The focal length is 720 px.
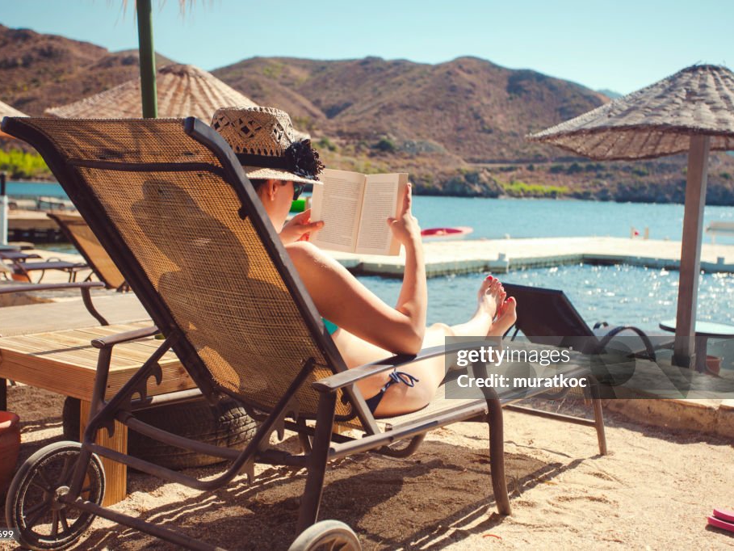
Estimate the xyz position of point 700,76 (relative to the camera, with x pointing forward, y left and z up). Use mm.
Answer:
(4821, -2231, 1332)

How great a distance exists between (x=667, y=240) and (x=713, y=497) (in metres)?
20.9

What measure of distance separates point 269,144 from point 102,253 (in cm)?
389

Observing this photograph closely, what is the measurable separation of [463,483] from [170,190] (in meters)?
1.63

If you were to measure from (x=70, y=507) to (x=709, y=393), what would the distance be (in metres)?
3.09

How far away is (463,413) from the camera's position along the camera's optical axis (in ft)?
6.83

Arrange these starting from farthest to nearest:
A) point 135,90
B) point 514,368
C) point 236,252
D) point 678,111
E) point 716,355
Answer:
point 135,90 → point 716,355 → point 678,111 → point 514,368 → point 236,252

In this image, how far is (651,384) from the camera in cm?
378

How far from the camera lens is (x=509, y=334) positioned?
649cm

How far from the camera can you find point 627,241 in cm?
2101

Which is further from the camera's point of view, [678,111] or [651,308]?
[651,308]

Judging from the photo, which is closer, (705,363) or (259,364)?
(259,364)

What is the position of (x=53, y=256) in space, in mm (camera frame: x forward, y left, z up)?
(9515, 4152, 251)

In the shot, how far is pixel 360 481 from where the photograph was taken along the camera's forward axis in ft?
8.78

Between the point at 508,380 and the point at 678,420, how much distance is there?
3.70ft

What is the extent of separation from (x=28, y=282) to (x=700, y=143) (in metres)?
5.68

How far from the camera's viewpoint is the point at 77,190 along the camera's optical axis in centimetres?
185

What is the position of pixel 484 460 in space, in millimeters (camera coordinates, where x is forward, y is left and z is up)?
(2959, -481, -762)

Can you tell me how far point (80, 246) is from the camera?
5.24m

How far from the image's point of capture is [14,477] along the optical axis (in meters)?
1.89

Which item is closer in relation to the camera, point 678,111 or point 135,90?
point 678,111

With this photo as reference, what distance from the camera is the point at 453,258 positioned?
14.1 metres

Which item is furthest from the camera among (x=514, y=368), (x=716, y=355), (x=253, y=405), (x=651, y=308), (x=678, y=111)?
(x=651, y=308)
